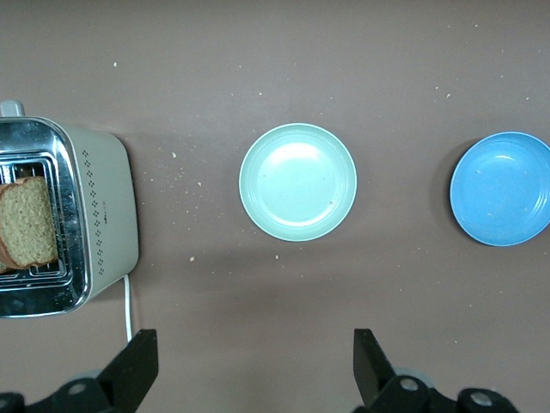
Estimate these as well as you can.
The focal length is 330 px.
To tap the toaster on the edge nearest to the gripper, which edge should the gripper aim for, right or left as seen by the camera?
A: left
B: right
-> B: right
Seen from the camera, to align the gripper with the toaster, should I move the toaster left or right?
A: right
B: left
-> A: right
